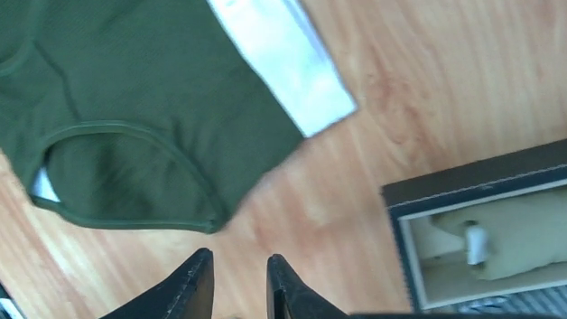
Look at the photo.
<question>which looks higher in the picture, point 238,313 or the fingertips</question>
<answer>The fingertips.</answer>
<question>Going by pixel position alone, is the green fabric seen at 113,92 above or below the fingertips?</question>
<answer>Above.</answer>
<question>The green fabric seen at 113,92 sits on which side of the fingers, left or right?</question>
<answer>Left.</answer>
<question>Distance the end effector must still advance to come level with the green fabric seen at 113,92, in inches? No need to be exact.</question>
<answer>6 in.</answer>
